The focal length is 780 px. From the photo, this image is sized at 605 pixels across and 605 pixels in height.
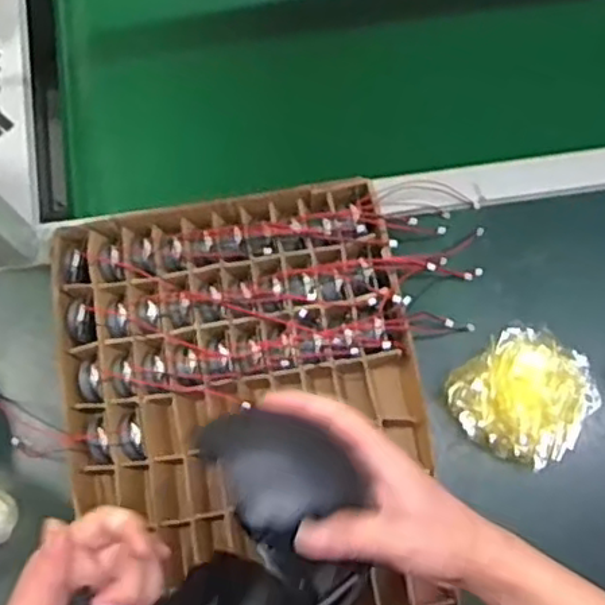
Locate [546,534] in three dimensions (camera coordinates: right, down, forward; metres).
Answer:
(0.226, 0.215, 0.706)

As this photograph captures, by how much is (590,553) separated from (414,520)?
1.228 ft

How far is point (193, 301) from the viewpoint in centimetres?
72.8

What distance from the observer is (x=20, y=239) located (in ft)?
2.531

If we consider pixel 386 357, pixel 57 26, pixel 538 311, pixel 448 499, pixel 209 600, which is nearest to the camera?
pixel 448 499

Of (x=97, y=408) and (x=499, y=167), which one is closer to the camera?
(x=97, y=408)

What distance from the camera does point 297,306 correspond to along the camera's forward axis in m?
0.718

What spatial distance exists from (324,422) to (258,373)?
10.89 inches

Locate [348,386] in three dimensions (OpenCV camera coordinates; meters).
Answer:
(0.044, 0.081, 0.744)

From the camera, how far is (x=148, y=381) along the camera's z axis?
71.0cm

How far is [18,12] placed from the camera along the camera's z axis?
37.50 inches

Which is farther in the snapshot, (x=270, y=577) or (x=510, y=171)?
(x=510, y=171)

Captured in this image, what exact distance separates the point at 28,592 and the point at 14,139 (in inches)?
25.35

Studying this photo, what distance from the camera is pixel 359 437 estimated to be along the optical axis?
433mm

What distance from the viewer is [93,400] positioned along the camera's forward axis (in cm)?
71.1

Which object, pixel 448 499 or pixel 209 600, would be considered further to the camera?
pixel 209 600

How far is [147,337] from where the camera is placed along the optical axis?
720mm

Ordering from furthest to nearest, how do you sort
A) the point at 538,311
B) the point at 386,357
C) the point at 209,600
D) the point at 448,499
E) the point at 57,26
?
the point at 57,26 > the point at 538,311 > the point at 386,357 > the point at 209,600 > the point at 448,499

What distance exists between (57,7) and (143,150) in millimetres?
202

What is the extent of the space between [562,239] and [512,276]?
0.227ft

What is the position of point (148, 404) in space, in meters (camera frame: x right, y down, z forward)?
(-0.137, 0.092, 0.697)

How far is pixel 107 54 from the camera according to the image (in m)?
0.909

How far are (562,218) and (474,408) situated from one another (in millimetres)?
237
